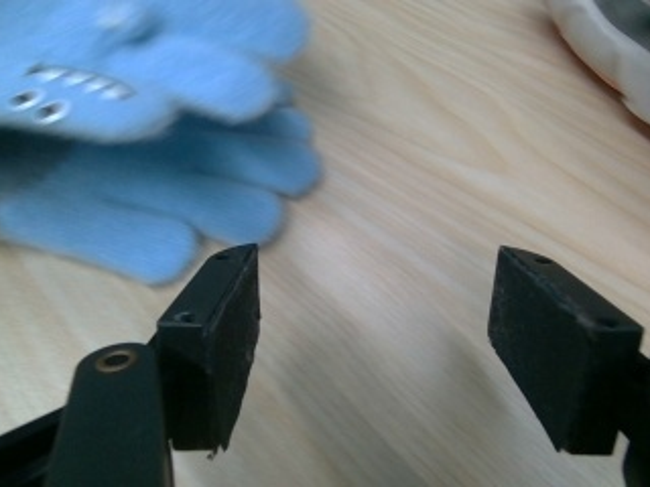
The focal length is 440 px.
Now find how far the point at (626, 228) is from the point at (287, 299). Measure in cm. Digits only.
10.7
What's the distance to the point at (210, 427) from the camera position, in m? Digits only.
0.068
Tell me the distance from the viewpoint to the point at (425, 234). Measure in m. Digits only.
0.137
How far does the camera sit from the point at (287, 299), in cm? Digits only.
12.8
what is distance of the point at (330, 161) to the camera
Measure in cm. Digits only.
15.4
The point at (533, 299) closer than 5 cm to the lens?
Nope
